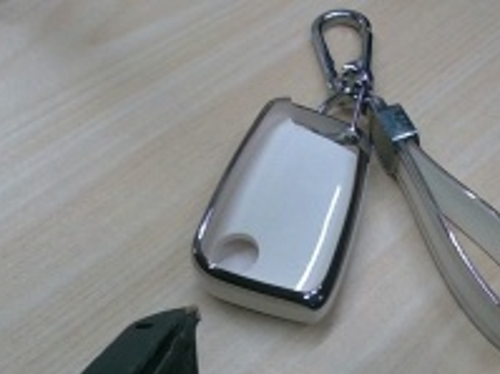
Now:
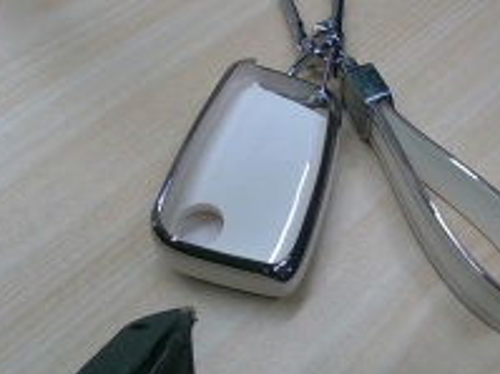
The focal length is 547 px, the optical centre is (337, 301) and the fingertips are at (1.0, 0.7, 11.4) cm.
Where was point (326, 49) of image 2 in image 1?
[356, 88]
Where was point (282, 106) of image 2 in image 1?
[314, 142]
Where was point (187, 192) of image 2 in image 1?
[224, 221]
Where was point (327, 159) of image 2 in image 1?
[357, 194]
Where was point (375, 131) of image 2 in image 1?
[401, 168]
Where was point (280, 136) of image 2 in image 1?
[312, 171]
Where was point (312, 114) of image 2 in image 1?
[343, 150]
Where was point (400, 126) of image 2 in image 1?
[425, 164]
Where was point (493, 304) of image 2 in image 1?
out of view
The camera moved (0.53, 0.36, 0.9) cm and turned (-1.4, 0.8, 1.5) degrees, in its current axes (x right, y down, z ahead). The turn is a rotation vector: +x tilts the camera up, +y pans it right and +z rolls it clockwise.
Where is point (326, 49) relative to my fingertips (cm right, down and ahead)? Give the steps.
Same point in image 1: (356, 88)
Lens distortion: small
Corrected for the turn = (356, 88) rotated by (1.4, -0.8, -1.5) degrees = (343, 72)
Disparity in y = 72 - 49 = 23 px
Pixels from centre = 72 - 301 = -229 px
Depth = (focal length * move down - pixels from centre * move ahead) / disparity = (547 * 0.36 - (-229) * 0.9) / 23 = (196.92 - (-206.1)) / 23 = 403.02 / 23 = 17.5 cm
Right of the camera = (x - centre x) * depth / focal length = (326 - 337) * 17.5 / 547 = -0.4 cm
Down from the camera = (y - centre y) * depth / focal length = (49 - 301) * 17.5 / 547 = -8.1 cm
From the fingertips = (right, down, depth) - fingertips = (-0.4, -8.1, 17.5) - (1.0, 0.7, 11.4) = (-1.4, -8.8, 6.1) cm
Between the fingers? no
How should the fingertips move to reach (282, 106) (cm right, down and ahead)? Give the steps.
Same point in image 1: (314, 142)
Lens distortion: small
Corrected for the turn = (314, 142) rotated by (1.4, -0.8, -1.5) degrees = (302, 128)
Disparity in y = 128 - 106 = 22 px
Pixels from centre = 128 - 301 = -173 px
Depth = (focal length * move down - pixels from centre * move ahead) / disparity = (547 * 0.36 - (-173) * 0.9) / 22 = (196.92 - (-155.7)) / 22 = 352.62 / 22 = 16.0 cm
Right of the camera = (x - centre x) * depth / focal length = (282 - 337) * 16.0 / 547 = -1.6 cm
Down from the camera = (y - centre y) * depth / focal length = (106 - 301) * 16.0 / 547 = -5.7 cm
From the fingertips = (right, down, depth) - fingertips = (-1.6, -5.7, 16.0) - (1.0, 0.7, 11.4) = (-2.6, -6.4, 4.6) cm
Between the fingers? no
